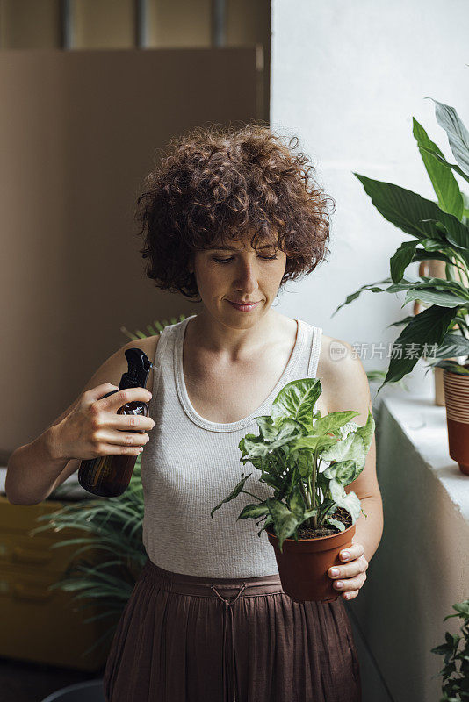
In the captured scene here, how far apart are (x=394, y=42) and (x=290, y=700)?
5.78 ft

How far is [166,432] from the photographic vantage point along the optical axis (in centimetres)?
134

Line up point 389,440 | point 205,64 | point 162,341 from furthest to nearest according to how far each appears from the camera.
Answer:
point 205,64 → point 389,440 → point 162,341

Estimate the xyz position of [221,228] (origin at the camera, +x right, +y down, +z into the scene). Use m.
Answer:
(-0.02, -0.23, 1.20)

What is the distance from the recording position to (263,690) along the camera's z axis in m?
1.26

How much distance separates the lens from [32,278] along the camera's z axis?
308 centimetres

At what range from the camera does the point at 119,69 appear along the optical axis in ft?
9.25

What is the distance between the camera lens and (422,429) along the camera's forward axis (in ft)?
5.76

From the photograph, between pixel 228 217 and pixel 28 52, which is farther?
pixel 28 52

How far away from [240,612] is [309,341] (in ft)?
1.86

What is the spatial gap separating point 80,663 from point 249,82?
94.8 inches

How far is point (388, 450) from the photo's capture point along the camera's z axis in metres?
1.97

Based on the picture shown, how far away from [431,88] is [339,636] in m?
1.53

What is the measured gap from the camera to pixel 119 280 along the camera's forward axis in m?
3.02

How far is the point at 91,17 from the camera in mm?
3998

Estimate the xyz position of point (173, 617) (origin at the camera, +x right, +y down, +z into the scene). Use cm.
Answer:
(-12, 53, 129)

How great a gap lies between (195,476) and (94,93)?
217 cm

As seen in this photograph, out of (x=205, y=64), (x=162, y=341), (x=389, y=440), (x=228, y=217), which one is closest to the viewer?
(x=228, y=217)

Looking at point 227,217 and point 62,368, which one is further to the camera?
point 62,368

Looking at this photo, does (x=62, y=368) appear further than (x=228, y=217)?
Yes

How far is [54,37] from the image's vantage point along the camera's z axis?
159 inches

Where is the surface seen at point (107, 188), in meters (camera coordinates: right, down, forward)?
(-0.57, -0.74, 2.95)

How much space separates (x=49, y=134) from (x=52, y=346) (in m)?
0.97
